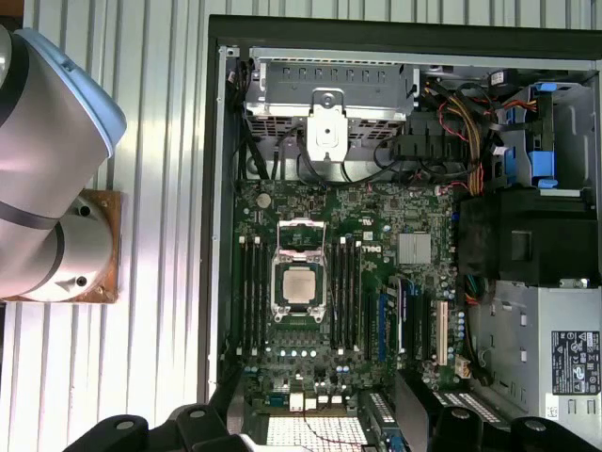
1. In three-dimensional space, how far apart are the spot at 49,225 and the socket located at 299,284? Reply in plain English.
Straight-line distance, the spot at 49,225 to the socket located at 299,284: 296 mm.
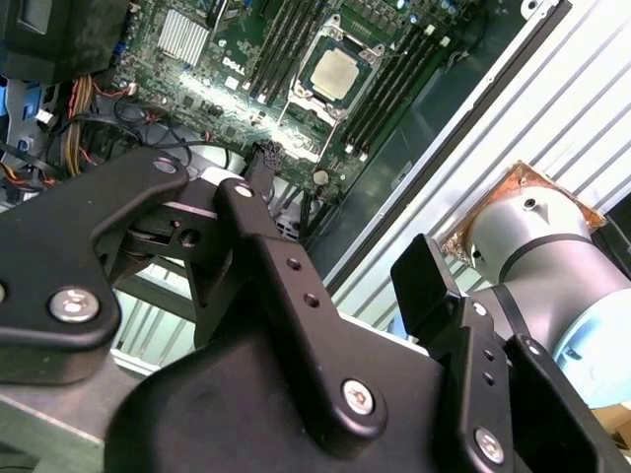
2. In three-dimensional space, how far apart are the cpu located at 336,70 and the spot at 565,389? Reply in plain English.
Straight-line distance, the cpu located at 336,70 to the spot at 565,389: 390 mm.
